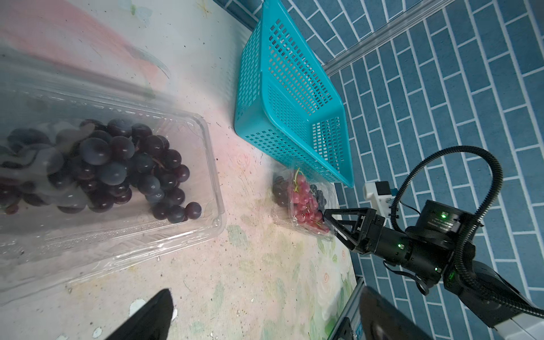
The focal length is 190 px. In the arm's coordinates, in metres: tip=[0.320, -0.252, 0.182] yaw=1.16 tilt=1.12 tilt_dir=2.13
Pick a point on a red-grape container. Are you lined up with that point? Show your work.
Red-grape container: pixel (57, 248)
Where the gripper would land if lowered vertically: (142, 273)
Gap right in the picture ~ -0.068 m
Gap up in the picture ~ 0.022 m
Picture right, in the arm's axes = (cos(yaw), sin(yaw)) = (cos(1.16), sin(1.16)) = (0.399, 0.917)
Picture up, in the arm's axes = (-sin(yaw), cos(yaw)) = (-0.917, 0.399)
Move = gap right * picture right + gap up * picture up = -0.068 * (0.399, 0.917) + 0.022 * (-0.917, 0.399) = (-0.047, -0.054) m
New position = tip + move = (0.320, -0.252) + (-0.047, -0.054) = (0.273, -0.306) m
Distance to move = sqrt((-0.047)**2 + (-0.054)**2) = 0.072 m
Lined up (within 0.02 m)? 0.072 >= 0.02, so no
